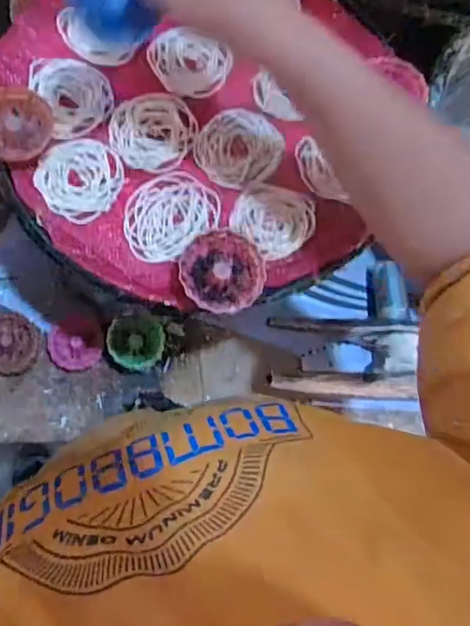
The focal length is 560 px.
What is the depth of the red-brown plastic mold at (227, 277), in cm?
42.2
